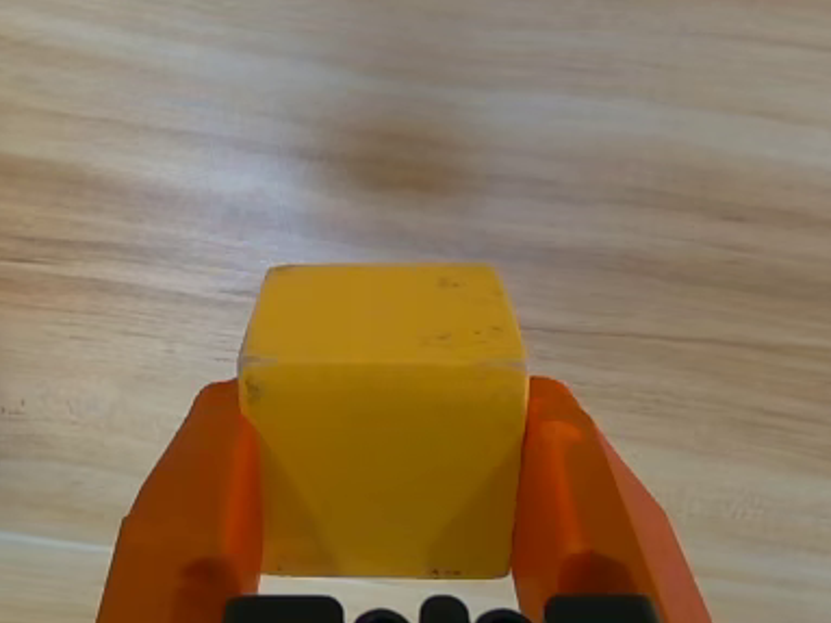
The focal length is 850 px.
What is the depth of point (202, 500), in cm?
11.1
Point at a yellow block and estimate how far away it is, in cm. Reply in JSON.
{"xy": [382, 372], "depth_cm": 12.1}
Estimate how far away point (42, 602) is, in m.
0.294
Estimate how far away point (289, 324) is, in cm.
13.2
